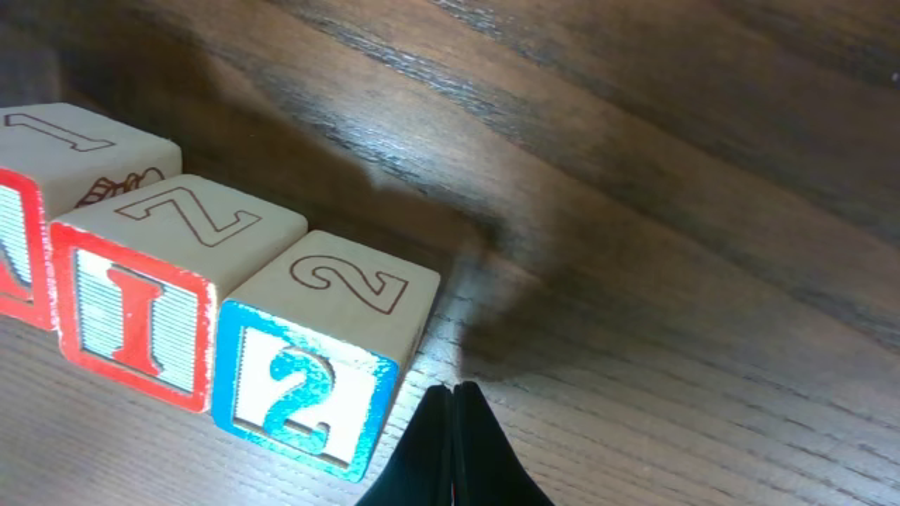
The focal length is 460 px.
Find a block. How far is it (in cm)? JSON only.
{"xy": [161, 248], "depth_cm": 7.0}
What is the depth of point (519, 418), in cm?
10.5
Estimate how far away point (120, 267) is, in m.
0.07
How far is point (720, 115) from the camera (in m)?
0.07
